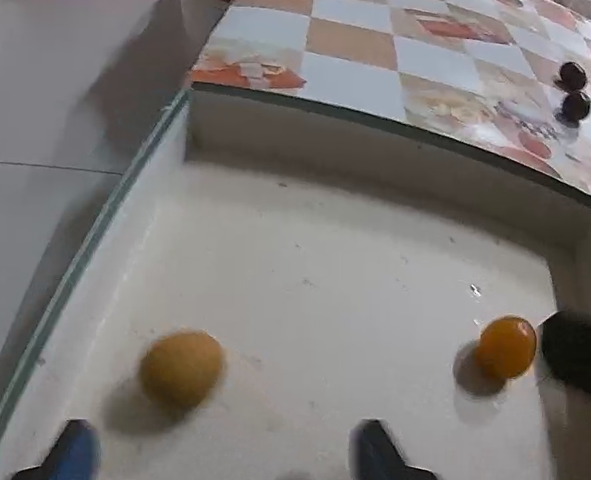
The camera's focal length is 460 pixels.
how much behind the dull yellow round fruit at pixel 181,369 is the spot at pixel 438,389
Answer in inches.
Relative to the camera, the spot at pixel 438,389 is deeper than the dull yellow round fruit at pixel 181,369 by 1.2 inches.
Guess how far the shallow tray at pixel 337,275 is from the lens. Answer in inches.
The camera sees the shallow tray at pixel 337,275 at a depth of 7.1 inches.
Between the spot at pixel 417,457 and the shallow tray at pixel 337,275, how far is it? Answer in inches.
The spot at pixel 417,457 lies at a distance from the shallow tray at pixel 337,275 of about 3.0 inches.
Along the optical axis, what's the offset from the spot at pixel 486,101 to the spot at pixel 28,285? Answer in inches.
The distance from the camera to the spot at pixel 28,285 exceeds that to the spot at pixel 486,101 by 18.8 inches.
